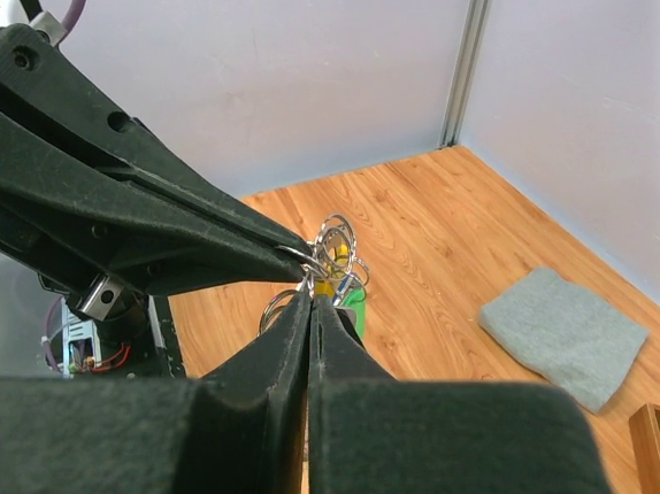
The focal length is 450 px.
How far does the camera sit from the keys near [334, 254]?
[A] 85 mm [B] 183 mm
B

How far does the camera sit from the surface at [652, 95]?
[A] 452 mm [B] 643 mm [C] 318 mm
B

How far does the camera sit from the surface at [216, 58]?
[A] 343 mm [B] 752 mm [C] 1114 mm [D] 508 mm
B

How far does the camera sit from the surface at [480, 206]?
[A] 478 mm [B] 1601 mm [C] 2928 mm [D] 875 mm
D

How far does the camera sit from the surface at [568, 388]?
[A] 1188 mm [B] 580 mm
B

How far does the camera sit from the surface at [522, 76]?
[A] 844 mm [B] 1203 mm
A

